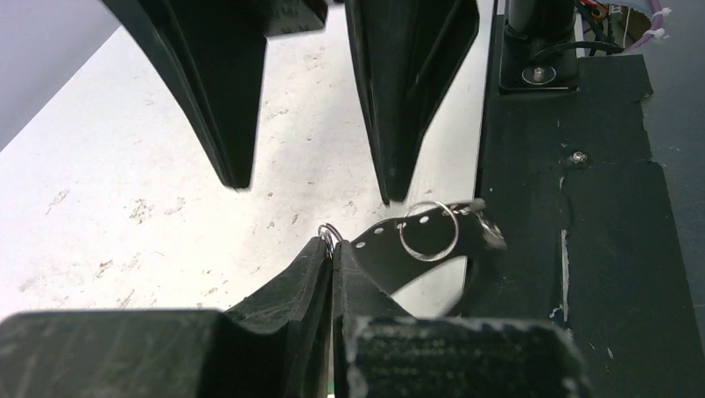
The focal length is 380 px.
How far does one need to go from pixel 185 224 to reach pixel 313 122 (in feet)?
0.575

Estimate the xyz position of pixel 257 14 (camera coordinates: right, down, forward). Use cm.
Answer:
(-4.3, -8.3, 16.9)

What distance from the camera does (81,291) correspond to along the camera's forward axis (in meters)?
0.368

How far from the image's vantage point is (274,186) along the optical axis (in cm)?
38.7

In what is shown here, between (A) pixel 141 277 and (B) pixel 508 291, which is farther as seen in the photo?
(A) pixel 141 277

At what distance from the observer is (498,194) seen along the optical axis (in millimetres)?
318

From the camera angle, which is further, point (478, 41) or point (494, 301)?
point (478, 41)

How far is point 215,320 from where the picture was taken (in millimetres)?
35

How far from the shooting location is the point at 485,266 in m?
0.286

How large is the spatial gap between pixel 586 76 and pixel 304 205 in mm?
298

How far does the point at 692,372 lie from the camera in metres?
0.220

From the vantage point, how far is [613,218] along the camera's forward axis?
0.282m

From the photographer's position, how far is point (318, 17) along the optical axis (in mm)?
167

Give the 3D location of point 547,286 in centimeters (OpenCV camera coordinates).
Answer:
(13.7, 6.1, 26.6)

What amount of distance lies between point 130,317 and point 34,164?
662mm

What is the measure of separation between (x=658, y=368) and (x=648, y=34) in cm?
32.2

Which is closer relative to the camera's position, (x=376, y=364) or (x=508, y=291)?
(x=376, y=364)

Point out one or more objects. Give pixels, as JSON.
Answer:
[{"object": "larger ring", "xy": [429, 231]}]
